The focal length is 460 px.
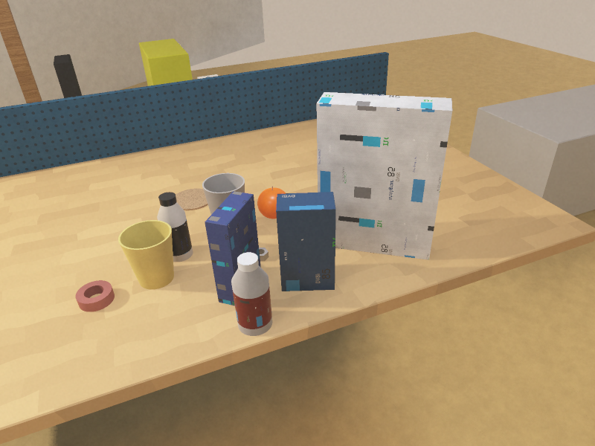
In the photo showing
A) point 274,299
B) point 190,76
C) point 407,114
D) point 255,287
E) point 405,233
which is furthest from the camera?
point 190,76

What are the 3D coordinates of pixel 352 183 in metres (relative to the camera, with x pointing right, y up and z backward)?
(0.096, 0.070, -0.806)

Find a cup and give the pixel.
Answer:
[152,259]

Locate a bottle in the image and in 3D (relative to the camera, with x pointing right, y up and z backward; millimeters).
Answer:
(177,224), at (-218, -3, -832)

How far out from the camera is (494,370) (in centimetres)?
158.9

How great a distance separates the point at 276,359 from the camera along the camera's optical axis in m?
1.66

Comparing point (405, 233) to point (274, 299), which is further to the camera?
point (405, 233)

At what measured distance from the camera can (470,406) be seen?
4.845 feet

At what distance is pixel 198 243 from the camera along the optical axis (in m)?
0.92

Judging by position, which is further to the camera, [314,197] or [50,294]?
[50,294]

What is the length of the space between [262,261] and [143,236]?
0.22 metres

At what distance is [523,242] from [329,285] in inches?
15.81

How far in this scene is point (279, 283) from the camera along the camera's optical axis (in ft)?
2.66

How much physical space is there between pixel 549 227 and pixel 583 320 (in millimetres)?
1090

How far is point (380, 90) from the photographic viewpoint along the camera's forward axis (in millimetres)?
1517

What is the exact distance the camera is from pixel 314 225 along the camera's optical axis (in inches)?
28.29

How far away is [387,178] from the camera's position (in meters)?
0.78

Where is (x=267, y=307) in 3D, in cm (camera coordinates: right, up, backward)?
(-4.6, -12.8, -69.5)

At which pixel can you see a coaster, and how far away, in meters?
(192, 199), 1.063 meters

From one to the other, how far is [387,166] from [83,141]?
34.46 inches
